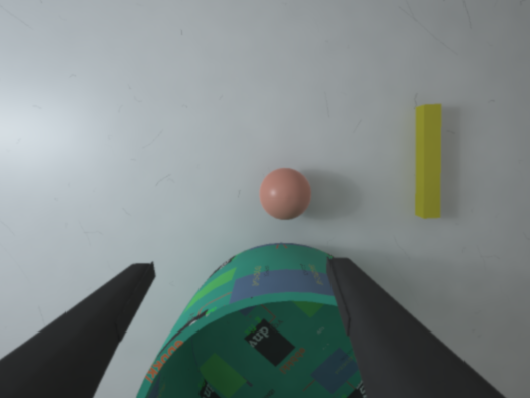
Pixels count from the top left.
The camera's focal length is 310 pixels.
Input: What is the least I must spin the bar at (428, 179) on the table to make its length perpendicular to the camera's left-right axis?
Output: About 6°
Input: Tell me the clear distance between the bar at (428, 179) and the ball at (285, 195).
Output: About 0.089 metres
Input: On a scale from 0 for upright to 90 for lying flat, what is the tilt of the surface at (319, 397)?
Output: About 90°
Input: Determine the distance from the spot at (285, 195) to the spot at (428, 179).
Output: About 0.116 metres
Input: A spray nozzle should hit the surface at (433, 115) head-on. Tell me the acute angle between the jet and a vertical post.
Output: About 0°
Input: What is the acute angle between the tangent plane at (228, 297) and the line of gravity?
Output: About 0°
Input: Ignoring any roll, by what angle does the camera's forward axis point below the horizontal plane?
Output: About 81°
